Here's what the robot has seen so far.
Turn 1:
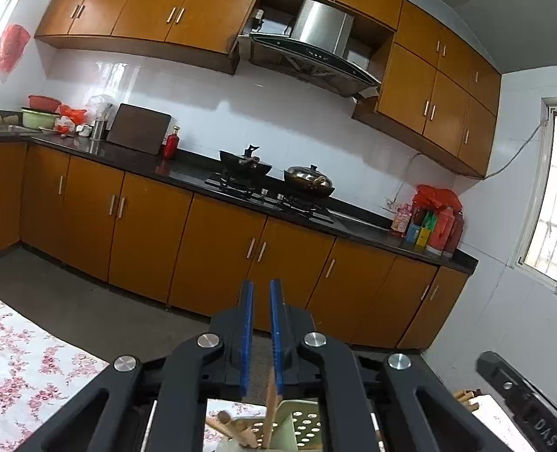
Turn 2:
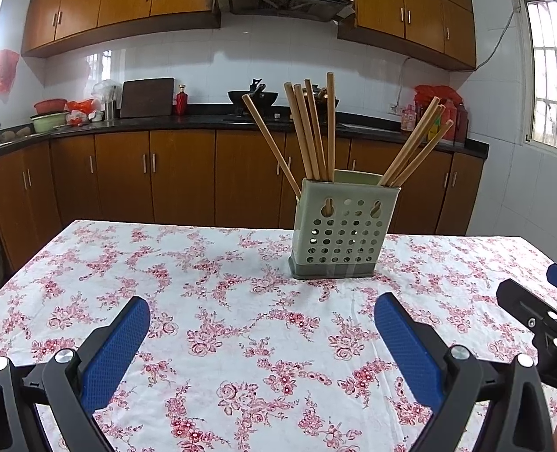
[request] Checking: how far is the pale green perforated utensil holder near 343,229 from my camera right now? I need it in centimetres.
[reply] About 35 cm.
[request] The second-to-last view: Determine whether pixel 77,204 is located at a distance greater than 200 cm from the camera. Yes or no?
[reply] No.
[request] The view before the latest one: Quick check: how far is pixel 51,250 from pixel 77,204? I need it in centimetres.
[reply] Around 41 cm.
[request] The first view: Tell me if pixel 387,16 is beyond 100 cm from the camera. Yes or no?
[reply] Yes.
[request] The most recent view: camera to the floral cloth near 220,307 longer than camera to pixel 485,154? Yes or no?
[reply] No.
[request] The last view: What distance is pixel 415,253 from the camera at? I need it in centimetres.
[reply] Estimated at 47 cm.
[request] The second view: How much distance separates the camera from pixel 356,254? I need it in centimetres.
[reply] I'd estimate 38 cm.
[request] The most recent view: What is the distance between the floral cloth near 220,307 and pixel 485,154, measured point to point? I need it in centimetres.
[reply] About 218 cm.
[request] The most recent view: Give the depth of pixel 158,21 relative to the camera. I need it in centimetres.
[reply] Roughly 128 cm from the viewpoint.
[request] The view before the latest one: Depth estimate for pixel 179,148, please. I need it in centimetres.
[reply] I'd estimate 172 cm.
